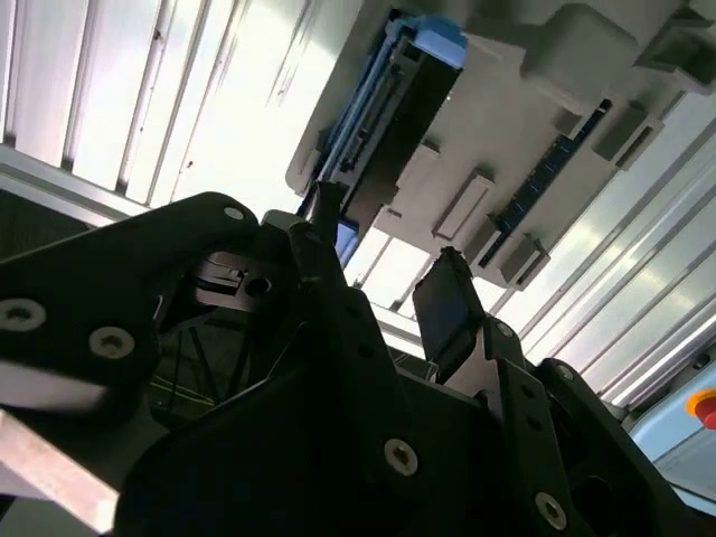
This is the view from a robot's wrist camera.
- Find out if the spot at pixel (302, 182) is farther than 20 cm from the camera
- Yes
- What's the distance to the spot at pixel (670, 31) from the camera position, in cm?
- Approximately 26 cm
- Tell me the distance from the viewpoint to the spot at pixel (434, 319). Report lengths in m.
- Approximately 0.14 m
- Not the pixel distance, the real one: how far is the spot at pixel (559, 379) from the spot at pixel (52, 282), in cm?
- Approximately 11 cm
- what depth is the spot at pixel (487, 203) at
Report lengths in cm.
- Approximately 33 cm
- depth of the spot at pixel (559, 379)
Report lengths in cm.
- Approximately 11 cm
